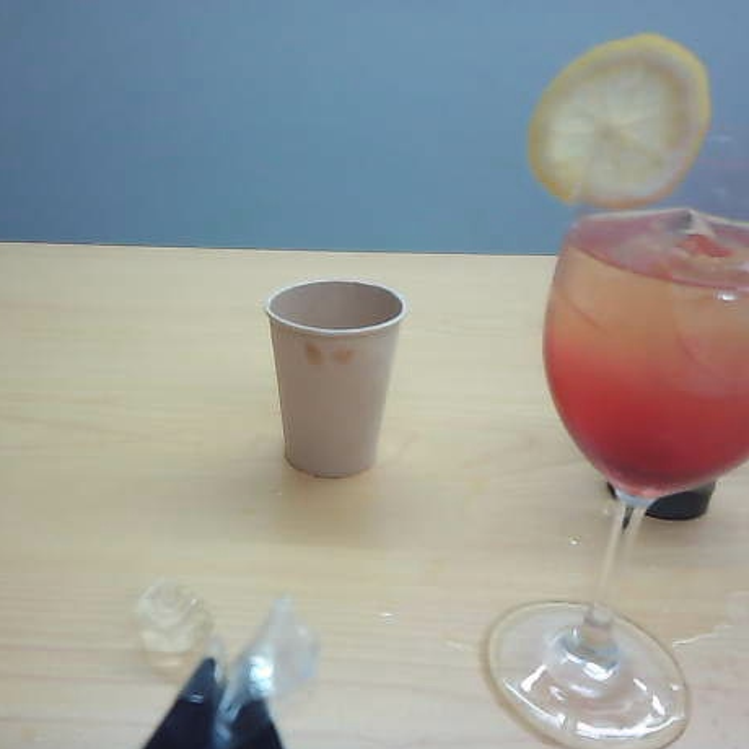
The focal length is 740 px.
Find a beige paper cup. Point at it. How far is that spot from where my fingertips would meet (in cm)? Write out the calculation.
Where the fingertips would meet: at (223, 689), depth ≈ 9.5 cm
Beige paper cup: at (326, 342), depth ≈ 36.1 cm
Ahead = object depth - fingertip depth = 36.1 - 9.5 = 26.6 cm
Right of the fingertips ≈ 2.4 cm
Down from the fingertips ≈ -6.2 cm
Straight-line distance = sqrt(ahead^2 + right^2 + down^2) = sqrt(26.6^2 + 2.4^2 + (-6.2)^2) = 27.4 cm
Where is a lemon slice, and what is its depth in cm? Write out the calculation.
Pixel: (619, 122)
Opposite edges: (531, 121), (709, 121)
Size in pixels = 709 - 531 = 178 px
Actual size ≈ 4.9 cm
Distance = focal length * actual size / size in pixels = 740 * 4.9 / 178 = 20.4 cm
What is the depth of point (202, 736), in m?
0.079
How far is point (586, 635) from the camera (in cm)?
30.5
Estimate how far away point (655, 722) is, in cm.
27.2
